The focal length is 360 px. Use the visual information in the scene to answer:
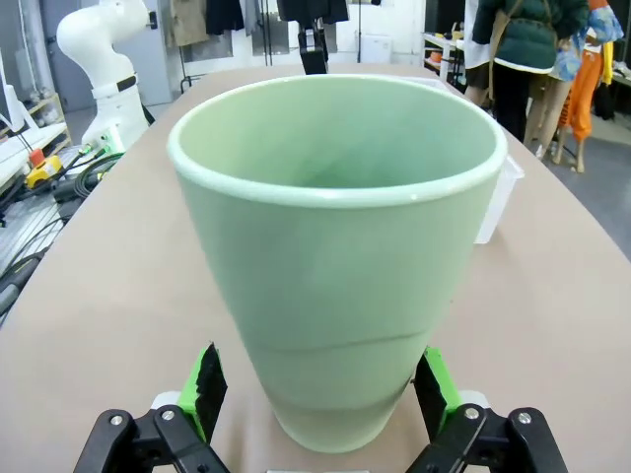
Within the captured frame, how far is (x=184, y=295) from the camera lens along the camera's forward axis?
25.4 cm

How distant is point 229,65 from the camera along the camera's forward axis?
3636mm

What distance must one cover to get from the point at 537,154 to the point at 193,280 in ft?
7.540

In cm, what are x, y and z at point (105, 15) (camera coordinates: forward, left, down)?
(55.6, 45.4, -50.6)

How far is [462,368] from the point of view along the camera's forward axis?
0.662 feet

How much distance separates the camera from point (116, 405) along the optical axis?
184 mm

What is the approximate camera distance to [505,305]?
0.237 meters

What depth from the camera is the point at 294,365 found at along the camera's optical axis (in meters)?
0.096

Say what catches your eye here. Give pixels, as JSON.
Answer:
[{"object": "mint-green cup", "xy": [335, 247]}]

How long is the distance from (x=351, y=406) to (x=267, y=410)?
8.9 centimetres

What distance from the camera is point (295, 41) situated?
11.459ft

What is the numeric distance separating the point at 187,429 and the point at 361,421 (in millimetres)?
74

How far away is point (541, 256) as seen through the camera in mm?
276

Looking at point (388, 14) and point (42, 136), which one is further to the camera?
point (388, 14)

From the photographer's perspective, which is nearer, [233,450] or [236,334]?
[233,450]

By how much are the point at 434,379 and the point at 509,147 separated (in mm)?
454

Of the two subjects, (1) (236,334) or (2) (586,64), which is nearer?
(1) (236,334)

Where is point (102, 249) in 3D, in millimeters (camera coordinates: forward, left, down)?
(299, 204, 0)
